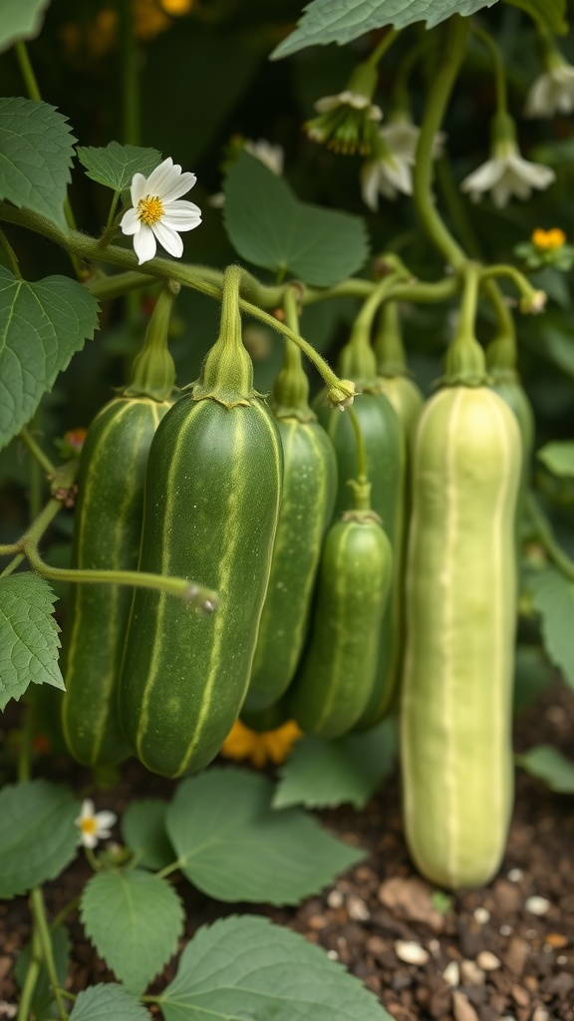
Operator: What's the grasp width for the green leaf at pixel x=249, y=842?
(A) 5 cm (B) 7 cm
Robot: A
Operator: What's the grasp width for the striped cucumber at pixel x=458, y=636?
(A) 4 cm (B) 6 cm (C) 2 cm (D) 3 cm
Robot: A
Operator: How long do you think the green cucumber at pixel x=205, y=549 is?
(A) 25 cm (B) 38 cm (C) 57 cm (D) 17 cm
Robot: D
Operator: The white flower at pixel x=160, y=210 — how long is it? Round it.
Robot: 3 cm
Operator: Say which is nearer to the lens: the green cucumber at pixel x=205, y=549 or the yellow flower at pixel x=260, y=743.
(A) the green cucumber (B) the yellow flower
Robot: A
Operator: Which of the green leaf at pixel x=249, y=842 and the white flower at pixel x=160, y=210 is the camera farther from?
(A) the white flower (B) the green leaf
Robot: B
